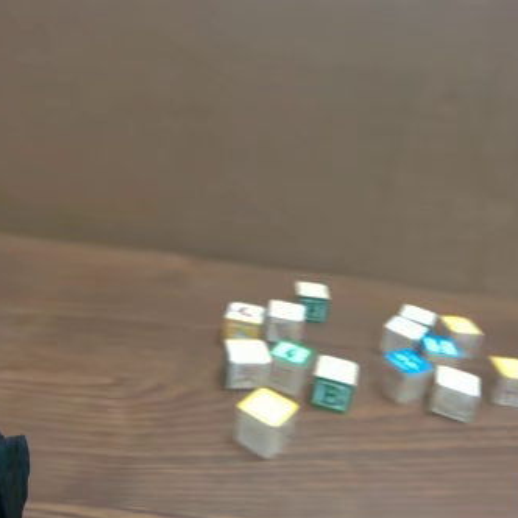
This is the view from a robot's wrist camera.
The gap from the gripper tips to the green-faced cube at (336, 375) is around 31.0 centimetres.
